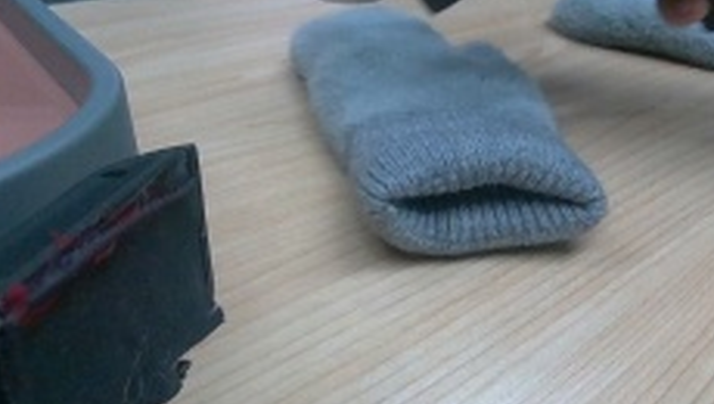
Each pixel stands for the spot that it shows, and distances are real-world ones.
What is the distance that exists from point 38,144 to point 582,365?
14.1 cm

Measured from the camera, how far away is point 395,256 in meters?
0.226

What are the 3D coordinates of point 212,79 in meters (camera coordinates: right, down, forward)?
(-0.073, -0.064, 0.364)

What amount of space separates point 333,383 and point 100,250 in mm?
120

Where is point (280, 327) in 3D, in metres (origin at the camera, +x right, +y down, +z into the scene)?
(-0.020, 0.035, 0.198)

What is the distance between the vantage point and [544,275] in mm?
213

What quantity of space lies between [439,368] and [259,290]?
62 millimetres

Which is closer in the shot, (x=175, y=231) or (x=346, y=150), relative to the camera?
(x=175, y=231)

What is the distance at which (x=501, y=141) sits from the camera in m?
0.214

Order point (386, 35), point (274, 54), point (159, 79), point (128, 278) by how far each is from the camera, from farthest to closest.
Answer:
point (274, 54) → point (159, 79) → point (386, 35) → point (128, 278)

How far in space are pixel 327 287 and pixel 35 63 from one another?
9.9cm

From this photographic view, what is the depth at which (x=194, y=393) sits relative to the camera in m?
0.179

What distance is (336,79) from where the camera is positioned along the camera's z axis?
290 millimetres

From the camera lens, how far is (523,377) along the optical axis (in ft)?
0.579

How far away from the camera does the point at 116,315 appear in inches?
2.81

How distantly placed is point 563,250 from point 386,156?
2.70 inches

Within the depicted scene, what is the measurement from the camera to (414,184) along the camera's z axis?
207mm

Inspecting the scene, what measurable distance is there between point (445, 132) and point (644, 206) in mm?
88

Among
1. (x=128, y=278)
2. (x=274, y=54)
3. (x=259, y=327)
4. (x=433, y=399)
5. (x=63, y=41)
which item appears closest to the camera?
(x=128, y=278)

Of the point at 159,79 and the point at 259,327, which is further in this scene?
the point at 159,79

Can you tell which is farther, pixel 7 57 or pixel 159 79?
pixel 159 79

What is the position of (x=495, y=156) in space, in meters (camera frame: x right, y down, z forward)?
(0.044, -0.014, 0.209)

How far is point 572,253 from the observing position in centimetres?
22.2
